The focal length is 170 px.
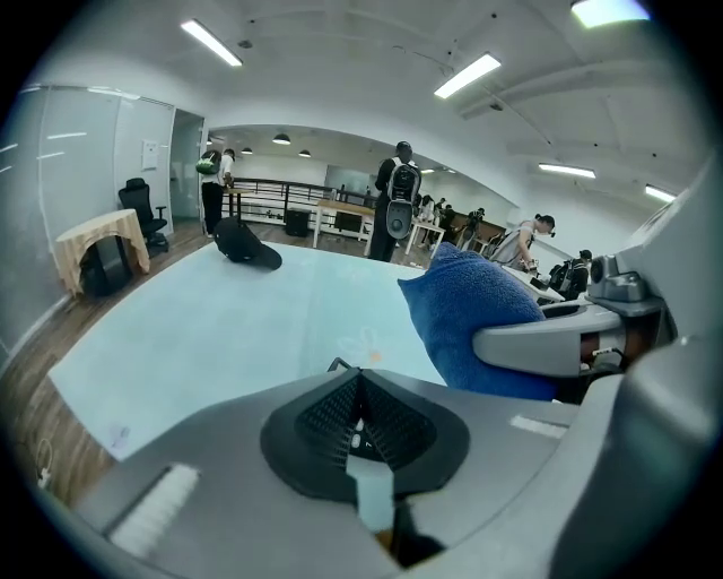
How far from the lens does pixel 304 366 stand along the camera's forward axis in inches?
10.28

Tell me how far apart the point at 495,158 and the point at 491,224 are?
6.422ft

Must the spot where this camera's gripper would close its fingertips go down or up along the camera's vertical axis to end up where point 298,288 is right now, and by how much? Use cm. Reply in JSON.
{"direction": "up", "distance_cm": 4.7}

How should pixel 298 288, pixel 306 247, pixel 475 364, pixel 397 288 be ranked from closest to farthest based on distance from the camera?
pixel 475 364 < pixel 298 288 < pixel 397 288 < pixel 306 247

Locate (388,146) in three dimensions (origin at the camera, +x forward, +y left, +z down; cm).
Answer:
(300.0, -59.8, -297.9)

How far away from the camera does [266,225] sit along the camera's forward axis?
320.9cm

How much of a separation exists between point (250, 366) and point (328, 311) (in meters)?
0.21

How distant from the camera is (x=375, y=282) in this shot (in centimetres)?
58.2

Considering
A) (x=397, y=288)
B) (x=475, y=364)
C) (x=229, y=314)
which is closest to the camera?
(x=475, y=364)

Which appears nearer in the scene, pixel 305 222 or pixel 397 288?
pixel 397 288

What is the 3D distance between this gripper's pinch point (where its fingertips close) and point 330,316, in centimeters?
28.6

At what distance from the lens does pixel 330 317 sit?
0.38 metres

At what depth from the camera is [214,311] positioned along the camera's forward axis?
298 mm

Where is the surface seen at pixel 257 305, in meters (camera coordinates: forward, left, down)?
(0.351, 0.233, 0.044)

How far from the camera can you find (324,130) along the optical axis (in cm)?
262.1

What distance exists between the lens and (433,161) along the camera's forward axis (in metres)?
3.01

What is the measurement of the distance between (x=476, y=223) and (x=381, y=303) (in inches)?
219.98

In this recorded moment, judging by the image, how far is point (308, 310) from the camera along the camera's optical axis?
38.3cm

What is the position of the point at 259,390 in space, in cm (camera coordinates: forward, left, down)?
(20.5, 14.7, 15.3)

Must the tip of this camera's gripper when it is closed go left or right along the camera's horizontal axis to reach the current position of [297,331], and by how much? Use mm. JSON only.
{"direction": "left", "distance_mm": 132}

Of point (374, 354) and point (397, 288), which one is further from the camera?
point (397, 288)

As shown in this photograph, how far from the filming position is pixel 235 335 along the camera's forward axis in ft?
0.89

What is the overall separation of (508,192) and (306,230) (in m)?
5.10

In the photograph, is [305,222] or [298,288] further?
[305,222]

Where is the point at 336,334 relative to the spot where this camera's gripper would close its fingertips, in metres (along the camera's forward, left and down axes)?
(0.232, 0.057, 0.045)

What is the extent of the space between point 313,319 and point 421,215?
4.08 meters

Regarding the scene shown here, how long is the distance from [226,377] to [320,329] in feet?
0.63
